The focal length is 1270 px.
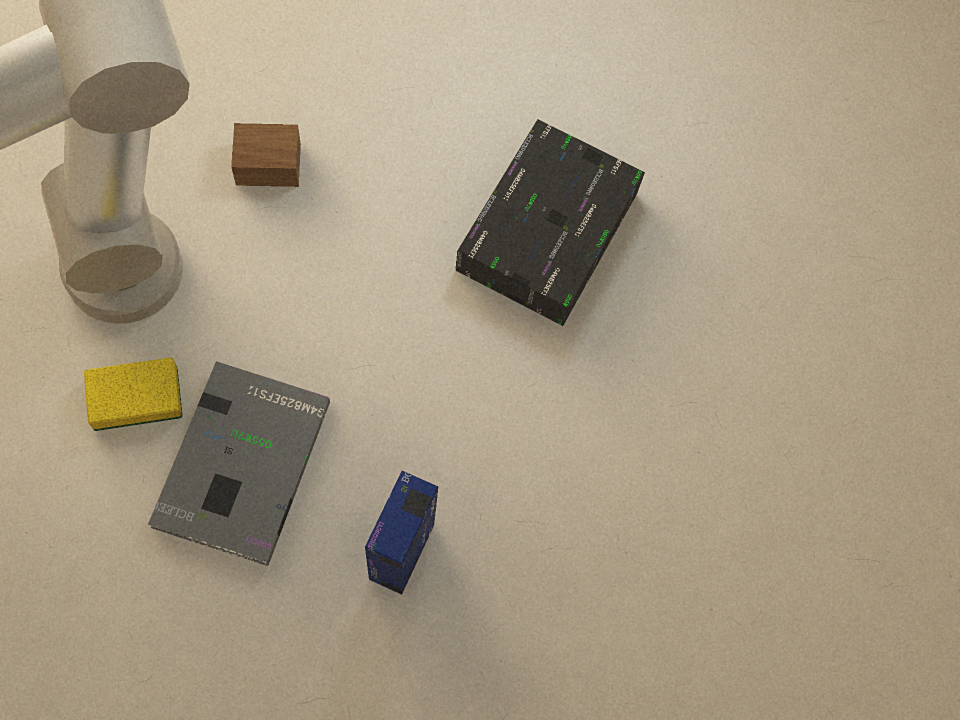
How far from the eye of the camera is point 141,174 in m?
1.313

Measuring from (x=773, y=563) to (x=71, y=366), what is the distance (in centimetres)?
85.7

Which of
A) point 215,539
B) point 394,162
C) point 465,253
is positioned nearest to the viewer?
point 215,539

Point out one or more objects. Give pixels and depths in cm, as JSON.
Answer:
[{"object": "block", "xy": [266, 155], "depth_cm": 156.6}]

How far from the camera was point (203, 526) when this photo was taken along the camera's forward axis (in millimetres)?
1431

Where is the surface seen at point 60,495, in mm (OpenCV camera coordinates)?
(-480, 155, 1452)

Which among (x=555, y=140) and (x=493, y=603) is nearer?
(x=493, y=603)

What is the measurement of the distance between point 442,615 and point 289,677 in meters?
0.181

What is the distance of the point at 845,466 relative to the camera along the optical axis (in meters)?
1.520

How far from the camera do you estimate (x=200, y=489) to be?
4.742ft

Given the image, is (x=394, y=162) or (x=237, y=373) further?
(x=394, y=162)

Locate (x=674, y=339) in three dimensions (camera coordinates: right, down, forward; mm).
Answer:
(240, -25, 1564)

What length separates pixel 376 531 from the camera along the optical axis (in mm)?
1278

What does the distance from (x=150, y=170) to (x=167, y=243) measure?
0.128 m

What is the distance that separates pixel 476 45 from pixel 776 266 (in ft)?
1.619

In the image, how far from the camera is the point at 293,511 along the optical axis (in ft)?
4.795

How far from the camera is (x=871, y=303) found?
5.240ft

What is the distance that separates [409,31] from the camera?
1697 millimetres
